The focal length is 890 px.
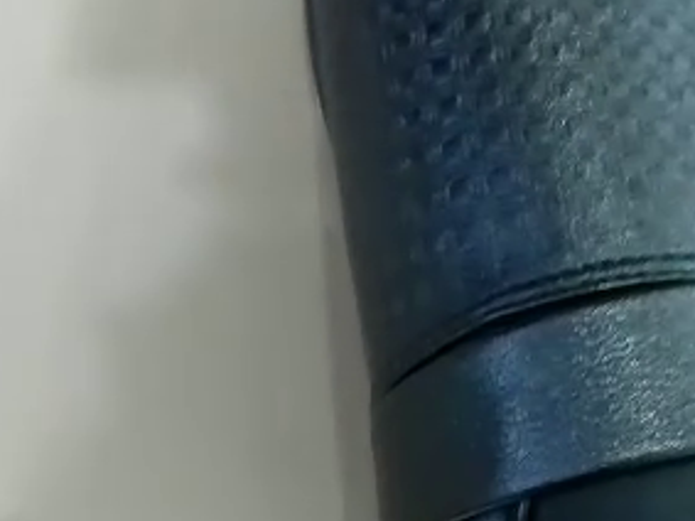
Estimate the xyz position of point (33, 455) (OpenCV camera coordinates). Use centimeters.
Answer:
(-6.7, 4.0, 17.8)

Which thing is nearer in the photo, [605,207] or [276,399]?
[605,207]

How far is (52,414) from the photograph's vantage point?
0.177 meters

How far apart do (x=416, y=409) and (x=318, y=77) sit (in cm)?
6.7

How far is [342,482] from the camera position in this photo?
0.623 ft

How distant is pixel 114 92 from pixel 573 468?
113mm

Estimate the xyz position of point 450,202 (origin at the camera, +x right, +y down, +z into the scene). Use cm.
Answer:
(1.4, -0.8, 12.1)

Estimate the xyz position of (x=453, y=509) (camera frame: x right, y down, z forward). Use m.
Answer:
(0.014, 0.031, 0.110)

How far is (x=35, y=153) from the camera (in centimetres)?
16.7

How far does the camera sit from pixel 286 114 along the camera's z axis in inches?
6.84

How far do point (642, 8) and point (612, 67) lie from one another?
1.2 centimetres

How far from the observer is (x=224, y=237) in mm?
176

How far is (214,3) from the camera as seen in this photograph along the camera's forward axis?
16.8cm

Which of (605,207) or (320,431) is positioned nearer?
(605,207)

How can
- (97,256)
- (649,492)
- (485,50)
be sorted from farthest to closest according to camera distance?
1. (97,256)
2. (485,50)
3. (649,492)

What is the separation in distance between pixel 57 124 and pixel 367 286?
0.073m

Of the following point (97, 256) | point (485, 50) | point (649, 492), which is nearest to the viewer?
point (649, 492)

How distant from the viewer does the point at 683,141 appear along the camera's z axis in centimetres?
11.4

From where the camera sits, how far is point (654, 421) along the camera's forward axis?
0.101 m

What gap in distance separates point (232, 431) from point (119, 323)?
0.108ft

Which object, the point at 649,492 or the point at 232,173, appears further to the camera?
the point at 232,173

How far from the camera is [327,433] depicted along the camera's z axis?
187 millimetres
